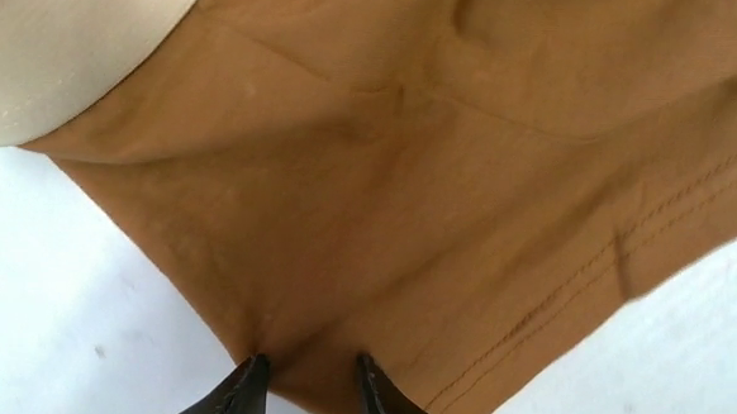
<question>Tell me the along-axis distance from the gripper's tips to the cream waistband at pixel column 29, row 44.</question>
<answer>Only counting the approach direction, the cream waistband at pixel column 29, row 44 is forward of the fingertip plane by 2.7 cm.</answer>
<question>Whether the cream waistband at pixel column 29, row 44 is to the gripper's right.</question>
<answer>no</answer>
